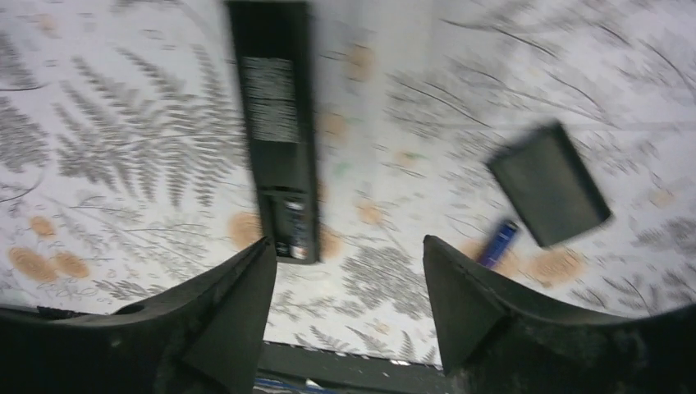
Q: Could you work out how far sideways the hand has to go to line up with the small black cover at (540, 170), in centimetres?
A: Right: 9.5 cm
Q: How far forward is the small black cover at (540, 170), measured from the fingertips along where the gripper points, in centimetres?
A: 4.3 cm
